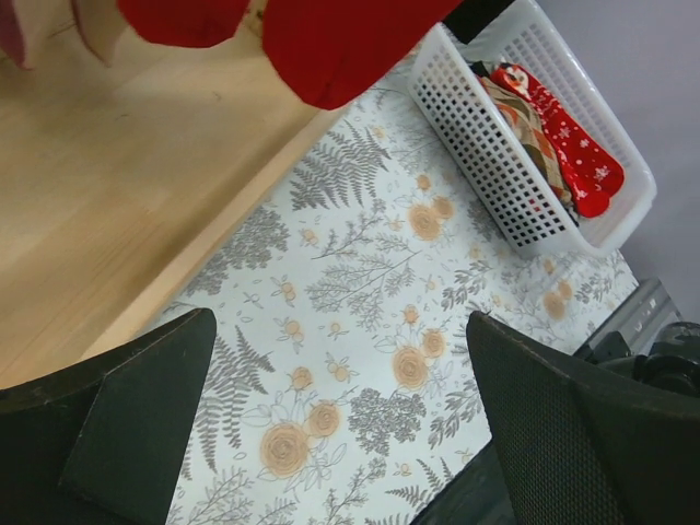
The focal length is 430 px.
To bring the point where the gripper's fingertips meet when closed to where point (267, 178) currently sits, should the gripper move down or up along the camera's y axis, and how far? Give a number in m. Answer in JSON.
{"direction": "up", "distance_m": 0.090}

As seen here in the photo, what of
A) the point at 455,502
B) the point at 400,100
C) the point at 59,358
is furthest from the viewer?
the point at 400,100

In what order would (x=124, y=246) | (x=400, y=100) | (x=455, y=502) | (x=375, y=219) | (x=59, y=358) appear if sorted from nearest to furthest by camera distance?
(x=59, y=358) → (x=124, y=246) → (x=455, y=502) → (x=375, y=219) → (x=400, y=100)

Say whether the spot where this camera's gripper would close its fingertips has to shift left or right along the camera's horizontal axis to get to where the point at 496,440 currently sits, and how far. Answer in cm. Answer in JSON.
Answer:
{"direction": "right", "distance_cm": 4.5}

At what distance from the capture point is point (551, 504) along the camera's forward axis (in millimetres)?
88

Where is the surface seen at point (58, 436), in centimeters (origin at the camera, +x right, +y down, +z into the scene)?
(-4.6, 2.8, 6.9)

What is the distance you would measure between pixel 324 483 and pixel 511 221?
14.64 inches

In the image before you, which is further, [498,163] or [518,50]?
[518,50]

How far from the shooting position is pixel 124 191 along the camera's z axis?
343mm

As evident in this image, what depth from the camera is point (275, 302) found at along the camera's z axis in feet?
1.240

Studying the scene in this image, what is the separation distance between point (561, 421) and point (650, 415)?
0.026 m

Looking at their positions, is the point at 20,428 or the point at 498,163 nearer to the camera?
the point at 20,428

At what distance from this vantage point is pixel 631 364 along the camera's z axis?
0.496m

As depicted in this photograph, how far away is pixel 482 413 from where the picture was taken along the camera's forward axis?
44.8cm

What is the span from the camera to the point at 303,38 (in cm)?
23.6

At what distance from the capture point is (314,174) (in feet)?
1.467

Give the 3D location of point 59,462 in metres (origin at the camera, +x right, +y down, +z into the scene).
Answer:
(-0.046, 0.032, 0.069)

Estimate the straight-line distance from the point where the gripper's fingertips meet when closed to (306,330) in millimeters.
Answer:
239

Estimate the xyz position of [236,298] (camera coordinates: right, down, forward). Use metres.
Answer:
(-0.088, 0.027, 0.363)

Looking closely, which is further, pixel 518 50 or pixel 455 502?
pixel 518 50

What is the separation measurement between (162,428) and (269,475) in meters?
0.250

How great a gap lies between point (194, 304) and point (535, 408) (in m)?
0.297

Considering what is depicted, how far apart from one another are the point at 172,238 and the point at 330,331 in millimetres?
159

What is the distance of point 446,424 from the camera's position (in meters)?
0.421

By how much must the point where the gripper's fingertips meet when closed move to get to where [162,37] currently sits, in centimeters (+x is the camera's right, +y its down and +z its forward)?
(-10.4, -15.3, 10.0)

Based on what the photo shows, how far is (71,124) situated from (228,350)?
0.222m

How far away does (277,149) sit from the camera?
42.8 cm
